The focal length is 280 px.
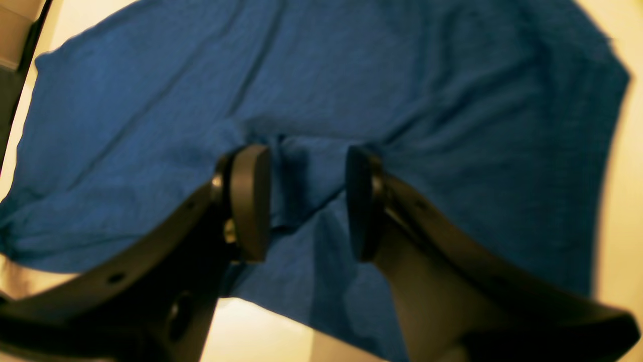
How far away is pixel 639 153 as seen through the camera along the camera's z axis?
0.14 m

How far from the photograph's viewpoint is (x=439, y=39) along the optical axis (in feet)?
0.60

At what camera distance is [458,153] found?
172mm

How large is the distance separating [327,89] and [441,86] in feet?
0.27

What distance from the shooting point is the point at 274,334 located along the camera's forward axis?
200mm

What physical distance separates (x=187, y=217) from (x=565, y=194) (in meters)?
0.19

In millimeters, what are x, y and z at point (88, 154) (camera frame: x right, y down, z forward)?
(-290, -33, 340)

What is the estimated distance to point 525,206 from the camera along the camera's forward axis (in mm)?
155

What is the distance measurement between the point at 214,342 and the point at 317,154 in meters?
0.17

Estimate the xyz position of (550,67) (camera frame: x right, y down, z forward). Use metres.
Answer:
(0.134, -0.067, 0.159)

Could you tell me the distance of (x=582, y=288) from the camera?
14.1 centimetres

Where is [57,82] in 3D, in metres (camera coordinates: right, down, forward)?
(-0.397, -0.149, 0.408)

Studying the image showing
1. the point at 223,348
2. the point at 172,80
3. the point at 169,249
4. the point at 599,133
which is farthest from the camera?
the point at 172,80

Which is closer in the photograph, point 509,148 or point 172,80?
point 509,148

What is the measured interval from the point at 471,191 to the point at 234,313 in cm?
19.3

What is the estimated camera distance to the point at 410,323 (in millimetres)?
80

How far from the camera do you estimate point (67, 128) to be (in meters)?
0.37

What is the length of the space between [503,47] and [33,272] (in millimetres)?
543

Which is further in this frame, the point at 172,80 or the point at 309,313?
the point at 172,80

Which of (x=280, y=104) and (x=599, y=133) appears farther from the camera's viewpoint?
(x=280, y=104)

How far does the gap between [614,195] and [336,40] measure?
19.9 cm

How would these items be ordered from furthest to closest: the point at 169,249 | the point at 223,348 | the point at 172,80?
the point at 172,80 → the point at 223,348 → the point at 169,249

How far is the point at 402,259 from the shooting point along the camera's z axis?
8.1cm
